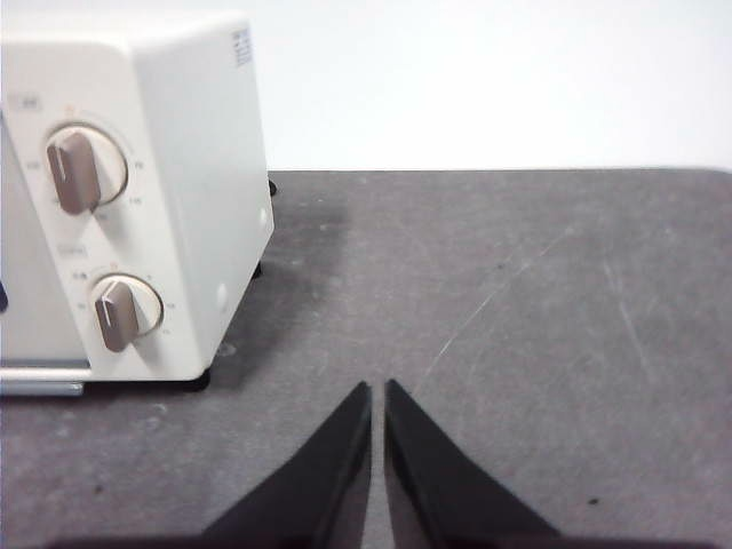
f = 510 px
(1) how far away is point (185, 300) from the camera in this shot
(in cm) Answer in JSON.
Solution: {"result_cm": 26.8}
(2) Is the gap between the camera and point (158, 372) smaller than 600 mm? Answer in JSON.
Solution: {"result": true}
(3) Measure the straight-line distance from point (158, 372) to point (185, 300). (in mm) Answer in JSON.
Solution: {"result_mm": 53}
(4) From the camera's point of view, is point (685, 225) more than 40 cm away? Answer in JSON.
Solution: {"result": true}
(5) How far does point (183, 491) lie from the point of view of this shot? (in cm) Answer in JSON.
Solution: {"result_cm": 26.0}
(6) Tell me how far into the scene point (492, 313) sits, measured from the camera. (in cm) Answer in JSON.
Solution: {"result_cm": 39.7}
